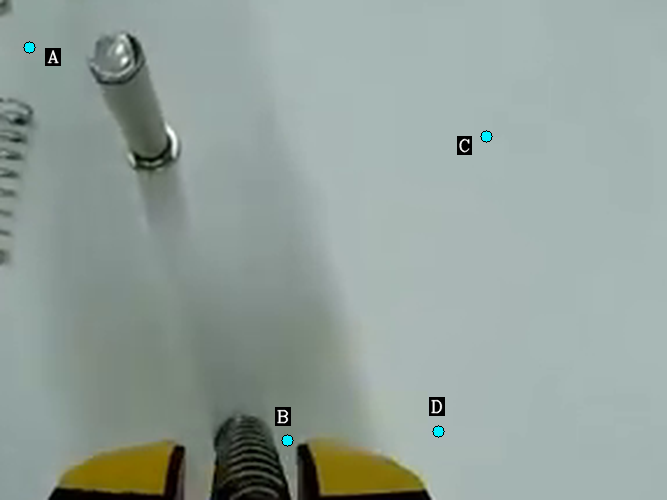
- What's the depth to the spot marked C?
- 16.9 centimetres
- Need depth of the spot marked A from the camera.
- 13.7 centimetres
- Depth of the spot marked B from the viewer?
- 13.7 centimetres
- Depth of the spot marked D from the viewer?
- 14.7 centimetres
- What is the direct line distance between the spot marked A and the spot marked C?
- 16.6 centimetres
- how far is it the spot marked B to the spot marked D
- 4.8 centimetres
